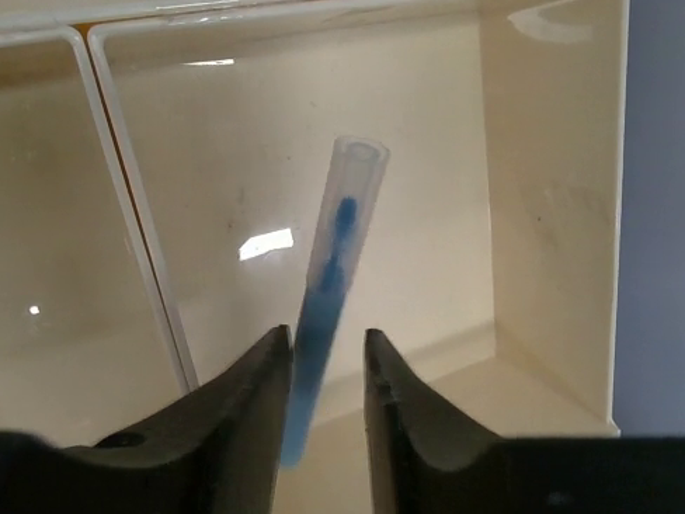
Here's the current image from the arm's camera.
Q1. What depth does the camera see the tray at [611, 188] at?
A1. The camera sees the tray at [611, 188] at a depth of 18.8 cm.

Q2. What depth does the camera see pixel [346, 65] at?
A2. The camera sees pixel [346, 65] at a depth of 20.7 cm.

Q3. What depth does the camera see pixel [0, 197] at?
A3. The camera sees pixel [0, 197] at a depth of 17.2 cm.

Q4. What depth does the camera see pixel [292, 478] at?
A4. The camera sees pixel [292, 478] at a depth of 21.5 cm.

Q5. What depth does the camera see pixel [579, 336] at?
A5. The camera sees pixel [579, 336] at a depth of 21.7 cm.

